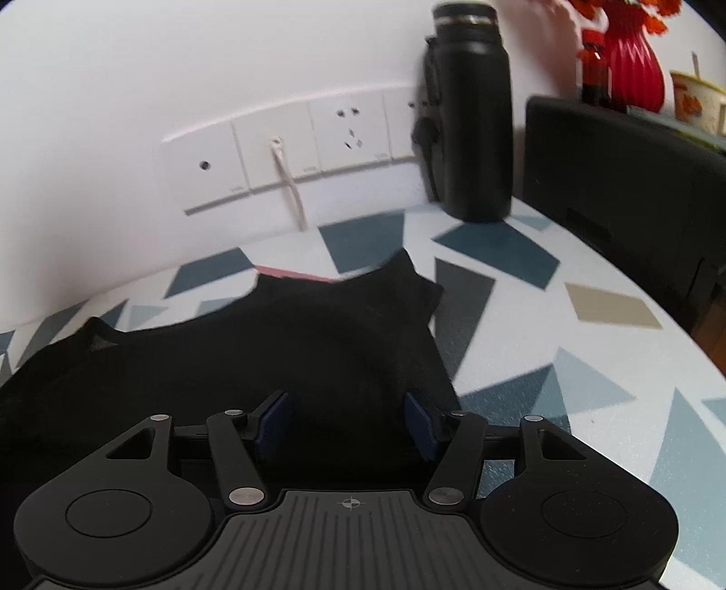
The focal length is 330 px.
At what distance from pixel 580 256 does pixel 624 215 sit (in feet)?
0.226

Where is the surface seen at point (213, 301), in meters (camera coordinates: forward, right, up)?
(0.308, -0.127, 0.015)

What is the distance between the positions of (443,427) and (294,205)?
34.7 centimetres

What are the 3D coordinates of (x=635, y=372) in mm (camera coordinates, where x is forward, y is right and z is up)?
(165, 195, -38)

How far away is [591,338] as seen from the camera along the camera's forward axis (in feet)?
0.648

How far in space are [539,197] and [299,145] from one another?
0.989ft

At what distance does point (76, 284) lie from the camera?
1.144 feet

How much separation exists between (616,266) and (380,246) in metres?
0.257

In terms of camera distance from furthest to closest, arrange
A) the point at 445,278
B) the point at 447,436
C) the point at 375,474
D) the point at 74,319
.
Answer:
the point at 74,319
the point at 445,278
the point at 375,474
the point at 447,436

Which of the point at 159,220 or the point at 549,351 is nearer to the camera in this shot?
the point at 549,351

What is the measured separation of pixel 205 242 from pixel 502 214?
35.1cm

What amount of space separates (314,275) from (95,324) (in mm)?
250

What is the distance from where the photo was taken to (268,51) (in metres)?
0.276

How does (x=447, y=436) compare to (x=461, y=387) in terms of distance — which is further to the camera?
(x=461, y=387)

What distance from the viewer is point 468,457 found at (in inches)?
2.75

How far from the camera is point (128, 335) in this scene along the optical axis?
0.882 ft

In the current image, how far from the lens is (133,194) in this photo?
0.321 metres

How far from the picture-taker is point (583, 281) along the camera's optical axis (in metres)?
0.246

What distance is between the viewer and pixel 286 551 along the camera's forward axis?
0.043m

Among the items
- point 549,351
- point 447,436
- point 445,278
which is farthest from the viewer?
point 445,278

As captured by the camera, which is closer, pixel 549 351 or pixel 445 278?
pixel 549 351

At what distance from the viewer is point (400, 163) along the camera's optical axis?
1.263ft

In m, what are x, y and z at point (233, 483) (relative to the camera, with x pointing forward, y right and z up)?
(0.061, -0.023, -0.034)
